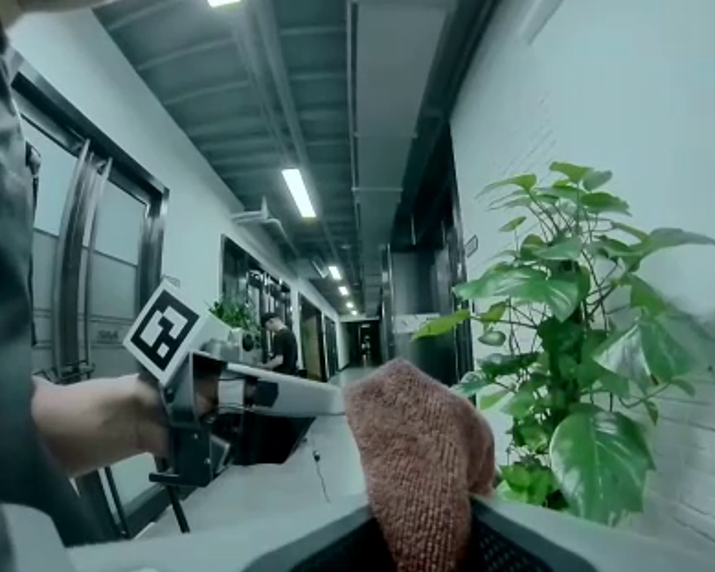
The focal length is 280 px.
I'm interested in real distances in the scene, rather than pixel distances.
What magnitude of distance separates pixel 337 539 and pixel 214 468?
0.189 m

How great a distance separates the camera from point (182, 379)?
0.195 meters

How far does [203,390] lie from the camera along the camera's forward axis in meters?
0.206

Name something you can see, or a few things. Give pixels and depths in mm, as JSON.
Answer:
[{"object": "reddish-brown cloth", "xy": [418, 490], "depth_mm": 68}]

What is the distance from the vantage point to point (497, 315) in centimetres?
69.4

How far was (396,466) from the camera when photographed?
7.5cm

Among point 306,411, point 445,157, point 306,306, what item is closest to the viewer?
point 306,411

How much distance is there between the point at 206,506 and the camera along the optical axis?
68.48 inches

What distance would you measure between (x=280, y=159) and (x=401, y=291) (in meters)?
2.306

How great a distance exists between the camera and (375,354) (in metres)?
4.206

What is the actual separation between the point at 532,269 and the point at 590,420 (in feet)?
1.114

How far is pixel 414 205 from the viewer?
4127 mm

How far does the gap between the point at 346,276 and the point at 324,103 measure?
117.20 inches

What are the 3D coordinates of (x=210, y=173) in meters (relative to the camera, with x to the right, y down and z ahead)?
(-1.790, -1.384, 3.357)

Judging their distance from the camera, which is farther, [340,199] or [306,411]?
[340,199]

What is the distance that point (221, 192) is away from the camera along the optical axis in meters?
3.614

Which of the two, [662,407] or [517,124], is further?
[517,124]

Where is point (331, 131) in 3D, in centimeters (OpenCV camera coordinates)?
(-32.1, -164.9, 298.4)
